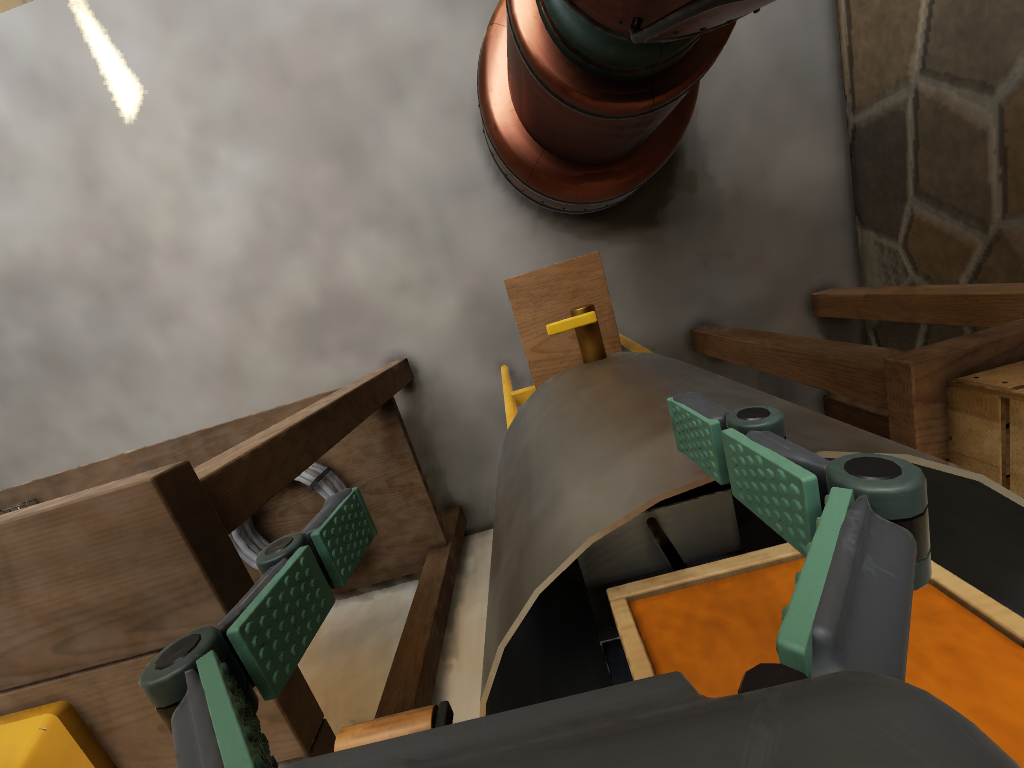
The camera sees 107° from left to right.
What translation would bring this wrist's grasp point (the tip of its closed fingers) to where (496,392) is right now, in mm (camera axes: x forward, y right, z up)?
(1046, -51, 10)

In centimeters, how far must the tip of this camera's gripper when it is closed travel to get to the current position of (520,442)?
31.0

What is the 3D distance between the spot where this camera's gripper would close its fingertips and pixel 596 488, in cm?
11.4

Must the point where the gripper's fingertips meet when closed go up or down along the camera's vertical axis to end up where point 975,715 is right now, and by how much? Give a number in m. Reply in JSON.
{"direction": "down", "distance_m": 0.103}

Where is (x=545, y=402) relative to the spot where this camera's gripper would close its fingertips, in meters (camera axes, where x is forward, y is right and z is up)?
(0.338, 0.043, 0.012)

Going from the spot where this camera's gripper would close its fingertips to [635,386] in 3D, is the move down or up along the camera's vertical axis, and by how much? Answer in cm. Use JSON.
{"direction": "up", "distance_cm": 3.4}

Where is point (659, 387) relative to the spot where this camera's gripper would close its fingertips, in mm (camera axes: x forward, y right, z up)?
(209, 144, 33)

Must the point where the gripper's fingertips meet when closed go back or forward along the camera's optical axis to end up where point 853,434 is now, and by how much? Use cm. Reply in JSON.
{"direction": "forward", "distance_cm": 7.3}

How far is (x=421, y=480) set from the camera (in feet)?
3.416

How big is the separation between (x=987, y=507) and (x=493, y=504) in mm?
1162

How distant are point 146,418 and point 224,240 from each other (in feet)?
2.118

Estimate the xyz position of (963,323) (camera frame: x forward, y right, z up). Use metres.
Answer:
(0.771, 0.918, 0.123)

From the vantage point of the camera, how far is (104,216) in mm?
1093

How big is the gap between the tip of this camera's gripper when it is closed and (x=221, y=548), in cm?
36.6

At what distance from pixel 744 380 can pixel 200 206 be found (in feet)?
5.612

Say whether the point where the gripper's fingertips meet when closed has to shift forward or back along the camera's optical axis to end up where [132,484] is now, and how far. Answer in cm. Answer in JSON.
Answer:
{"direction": "forward", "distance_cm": 15.7}

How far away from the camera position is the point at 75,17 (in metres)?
0.985

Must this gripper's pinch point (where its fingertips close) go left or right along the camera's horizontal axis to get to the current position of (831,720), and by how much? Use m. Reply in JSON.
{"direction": "right", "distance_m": 0.025}

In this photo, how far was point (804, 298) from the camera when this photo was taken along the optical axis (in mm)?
1148

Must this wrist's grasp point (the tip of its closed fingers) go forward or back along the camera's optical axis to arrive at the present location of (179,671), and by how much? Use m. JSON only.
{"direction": "back", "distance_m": 0.079}
